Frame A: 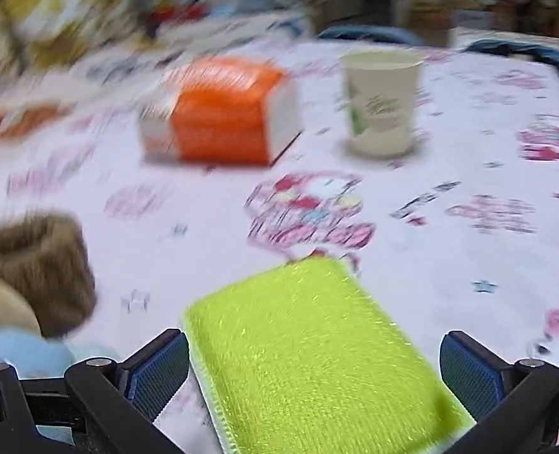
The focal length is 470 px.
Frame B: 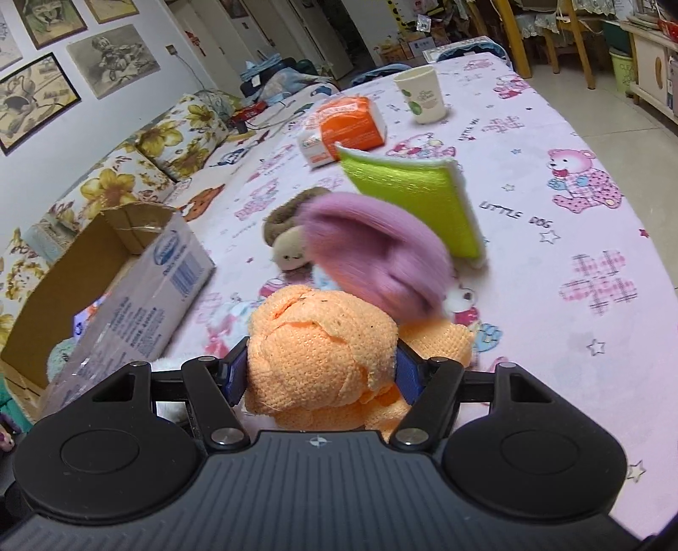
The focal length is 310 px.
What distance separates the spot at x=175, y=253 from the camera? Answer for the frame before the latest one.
255 mm

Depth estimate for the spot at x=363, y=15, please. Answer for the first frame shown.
3689 mm

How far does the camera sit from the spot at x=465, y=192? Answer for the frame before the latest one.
284 mm

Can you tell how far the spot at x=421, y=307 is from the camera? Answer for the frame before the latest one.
200 mm

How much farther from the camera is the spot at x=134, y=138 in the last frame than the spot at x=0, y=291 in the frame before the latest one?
1014 mm

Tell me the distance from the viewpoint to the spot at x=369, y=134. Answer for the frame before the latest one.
339 mm

